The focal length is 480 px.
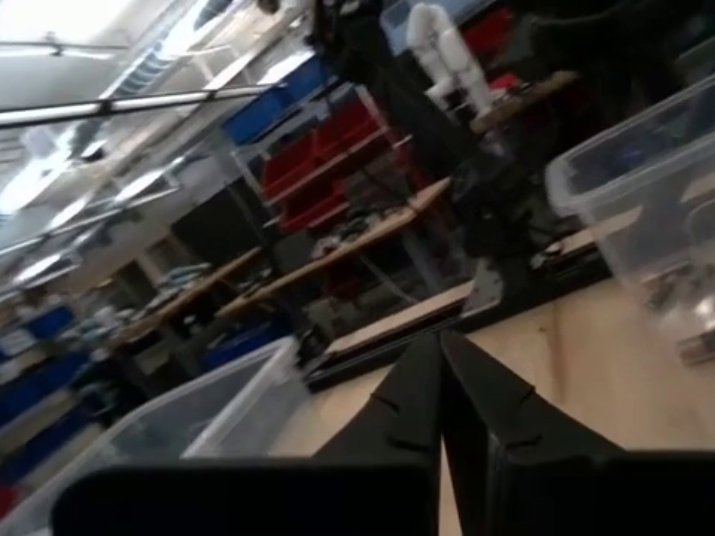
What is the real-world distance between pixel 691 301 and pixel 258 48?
4692 millimetres

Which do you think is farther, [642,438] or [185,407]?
[185,407]

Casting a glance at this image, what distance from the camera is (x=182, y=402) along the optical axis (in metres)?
0.492

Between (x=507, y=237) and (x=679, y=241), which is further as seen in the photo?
(x=507, y=237)

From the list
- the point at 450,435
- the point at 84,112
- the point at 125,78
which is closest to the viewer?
the point at 450,435

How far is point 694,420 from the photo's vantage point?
280 millimetres

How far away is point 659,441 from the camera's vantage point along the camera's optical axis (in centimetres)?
28.3

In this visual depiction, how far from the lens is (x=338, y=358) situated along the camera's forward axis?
0.739 m

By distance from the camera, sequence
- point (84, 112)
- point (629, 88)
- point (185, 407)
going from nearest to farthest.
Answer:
1. point (629, 88)
2. point (185, 407)
3. point (84, 112)

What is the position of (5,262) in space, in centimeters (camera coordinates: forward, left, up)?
(472.4, 326.6, 4.7)

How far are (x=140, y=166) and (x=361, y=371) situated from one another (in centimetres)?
482.0

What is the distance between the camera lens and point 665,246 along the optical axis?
29.4cm

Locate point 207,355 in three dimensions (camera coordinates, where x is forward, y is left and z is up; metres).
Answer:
(3.309, 0.994, -0.585)

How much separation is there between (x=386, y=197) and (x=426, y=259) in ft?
1.614

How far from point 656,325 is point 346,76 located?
41.0 cm

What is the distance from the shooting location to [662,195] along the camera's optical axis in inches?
10.80

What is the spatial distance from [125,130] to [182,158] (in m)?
0.579

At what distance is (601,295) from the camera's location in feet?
1.579

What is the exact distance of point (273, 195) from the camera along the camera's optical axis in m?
3.631

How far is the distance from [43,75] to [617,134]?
14.283ft

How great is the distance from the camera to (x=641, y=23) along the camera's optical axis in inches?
13.62

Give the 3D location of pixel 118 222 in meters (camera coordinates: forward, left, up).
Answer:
(4.918, 2.335, 0.446)

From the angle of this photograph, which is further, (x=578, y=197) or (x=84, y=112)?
(x=84, y=112)
